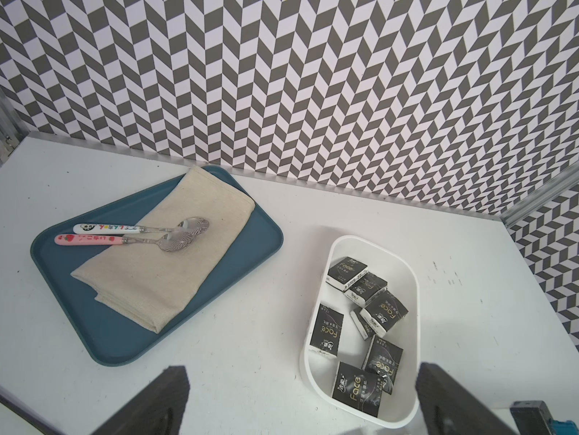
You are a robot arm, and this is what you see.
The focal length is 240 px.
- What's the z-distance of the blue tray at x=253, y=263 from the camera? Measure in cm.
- approximately 42.1 centimeters
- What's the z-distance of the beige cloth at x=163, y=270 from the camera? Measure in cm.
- approximately 36.3 centimeters
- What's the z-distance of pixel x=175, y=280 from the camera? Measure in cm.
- approximately 35.9 centimeters
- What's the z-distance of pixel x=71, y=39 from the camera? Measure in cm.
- approximately 34.3 centimeters
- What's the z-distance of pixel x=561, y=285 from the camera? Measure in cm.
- approximately 61.4 centimeters
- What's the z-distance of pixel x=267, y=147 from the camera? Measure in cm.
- approximately 49.9 centimeters
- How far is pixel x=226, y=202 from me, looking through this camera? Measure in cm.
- approximately 44.0 centimeters
